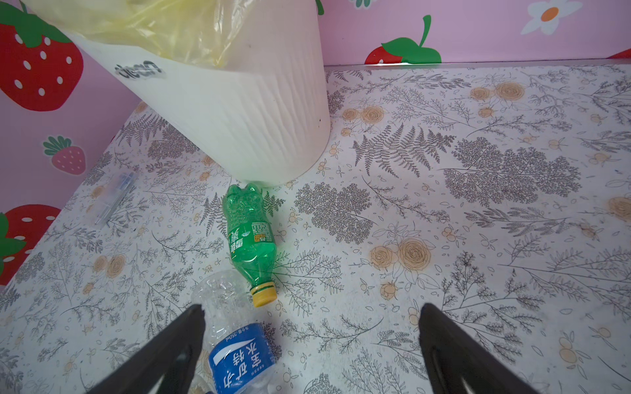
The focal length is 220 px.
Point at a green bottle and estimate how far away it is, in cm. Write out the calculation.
Position in the image: (250, 238)
Opposite edges: (236, 185), (266, 303)
Span in the image = sqrt((266 - 236)^2 + (303 - 185)^2) = 122 px
Physical span ≈ 16.0 cm
Distance = focal length * physical span / span in the image = 220 * 16.0 / 122 = 28.9 cm
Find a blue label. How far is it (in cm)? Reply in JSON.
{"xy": [242, 356], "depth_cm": 22.9}
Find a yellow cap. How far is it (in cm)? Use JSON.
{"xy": [264, 293], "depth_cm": 27.0}
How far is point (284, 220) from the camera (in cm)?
35.3
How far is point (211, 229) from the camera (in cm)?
37.8
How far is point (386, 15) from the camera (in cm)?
40.3
